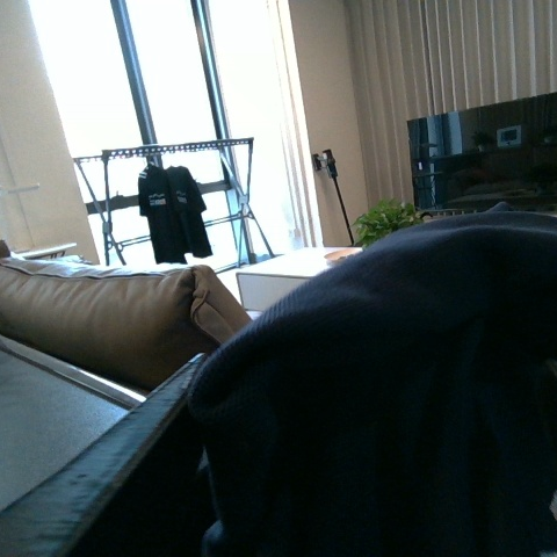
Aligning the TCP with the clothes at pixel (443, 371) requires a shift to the right.
